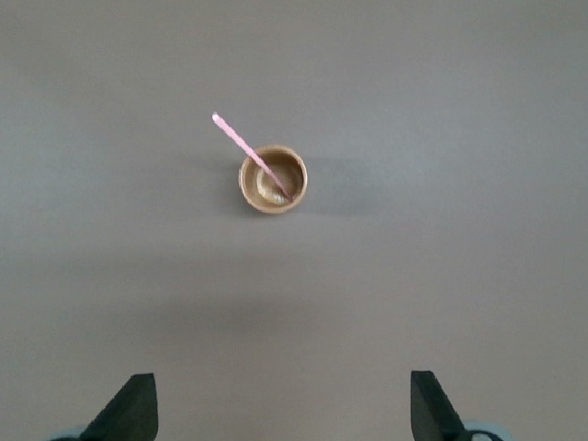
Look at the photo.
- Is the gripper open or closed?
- Open
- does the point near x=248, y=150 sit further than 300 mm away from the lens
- yep
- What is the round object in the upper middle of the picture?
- A brown cup
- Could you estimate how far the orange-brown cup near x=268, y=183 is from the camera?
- 583 mm
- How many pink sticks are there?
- One
